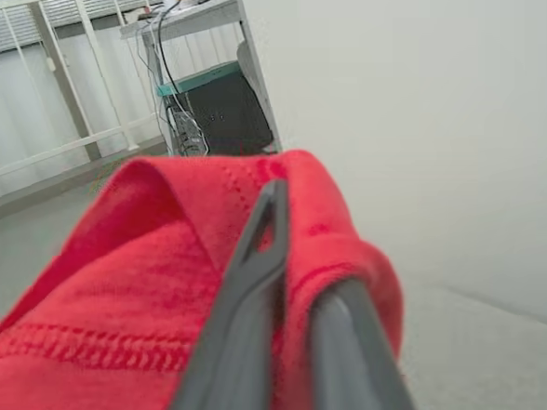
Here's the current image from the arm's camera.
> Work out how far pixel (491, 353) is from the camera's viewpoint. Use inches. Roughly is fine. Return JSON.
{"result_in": 17}
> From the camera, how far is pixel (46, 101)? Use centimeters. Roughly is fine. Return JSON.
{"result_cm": 299}
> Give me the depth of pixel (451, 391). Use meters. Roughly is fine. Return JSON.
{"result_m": 0.39}
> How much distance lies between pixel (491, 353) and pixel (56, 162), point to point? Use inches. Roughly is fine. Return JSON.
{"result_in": 126}
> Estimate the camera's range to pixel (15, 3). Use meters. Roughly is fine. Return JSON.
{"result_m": 2.72}
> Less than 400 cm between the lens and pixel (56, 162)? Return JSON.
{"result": true}
